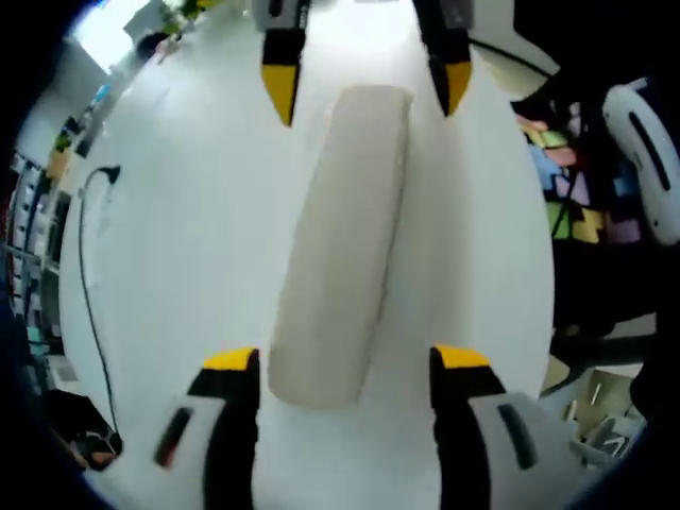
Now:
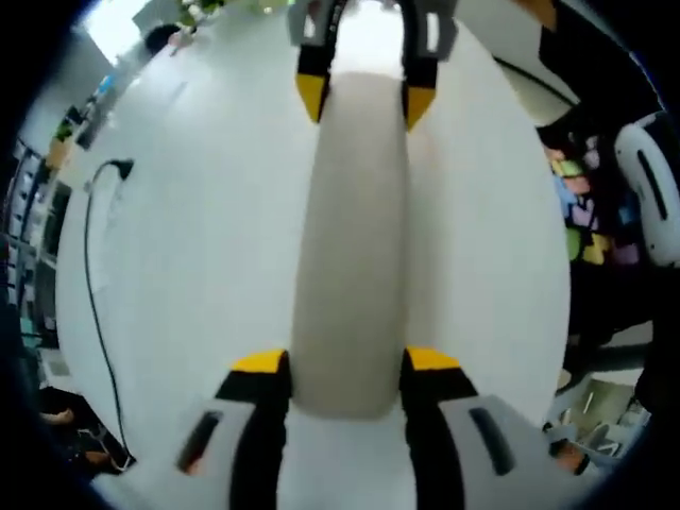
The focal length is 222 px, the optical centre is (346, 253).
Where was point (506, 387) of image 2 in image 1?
hidden
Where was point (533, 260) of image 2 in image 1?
[501, 236]
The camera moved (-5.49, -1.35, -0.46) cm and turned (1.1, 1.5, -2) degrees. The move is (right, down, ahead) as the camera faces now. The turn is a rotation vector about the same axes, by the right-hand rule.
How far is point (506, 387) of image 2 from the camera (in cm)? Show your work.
Same point in image 1: hidden, so can't triangulate
Estimated depth ~ 13.0 cm
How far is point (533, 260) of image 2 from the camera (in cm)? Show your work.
Same point in image 1: (501, 236)
Lens distortion: too large to triangulate
Estimated depth ~ 15.0 cm
